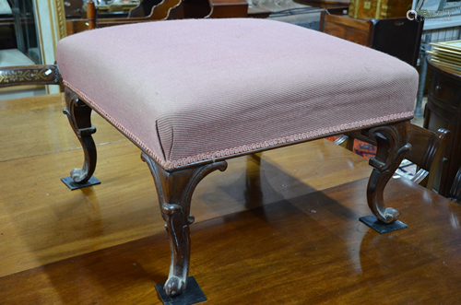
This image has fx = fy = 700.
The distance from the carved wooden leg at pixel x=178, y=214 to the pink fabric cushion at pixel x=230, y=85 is 0.26 m.
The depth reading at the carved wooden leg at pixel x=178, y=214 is 1.34 m.
